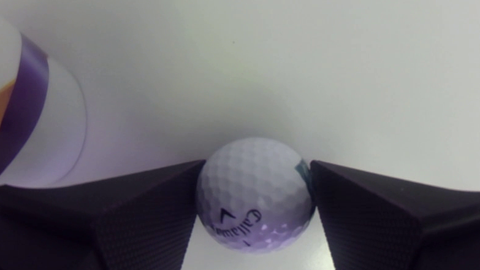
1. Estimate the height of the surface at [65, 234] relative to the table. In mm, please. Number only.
71
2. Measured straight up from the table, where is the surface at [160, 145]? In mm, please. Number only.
0
